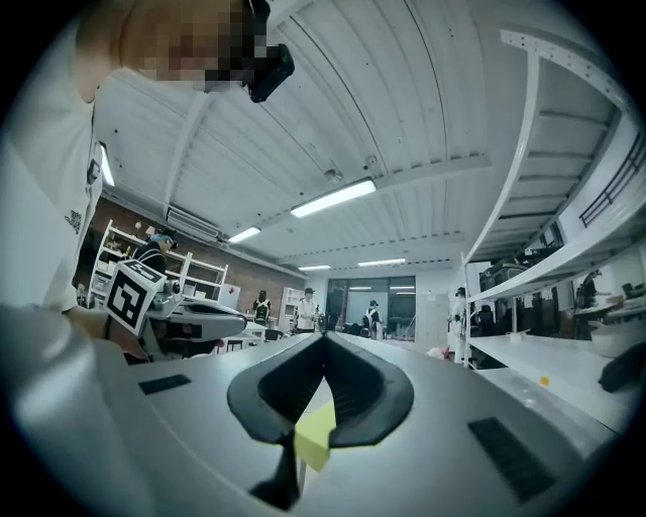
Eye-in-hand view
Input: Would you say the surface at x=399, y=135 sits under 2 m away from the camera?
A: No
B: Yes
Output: B
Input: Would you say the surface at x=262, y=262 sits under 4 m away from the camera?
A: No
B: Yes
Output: A
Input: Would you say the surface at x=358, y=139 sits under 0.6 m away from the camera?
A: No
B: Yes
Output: A
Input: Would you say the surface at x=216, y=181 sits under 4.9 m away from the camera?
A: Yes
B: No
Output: A
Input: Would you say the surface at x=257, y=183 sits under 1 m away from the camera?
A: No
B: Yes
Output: A
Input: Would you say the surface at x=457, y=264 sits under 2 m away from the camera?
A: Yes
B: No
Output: B
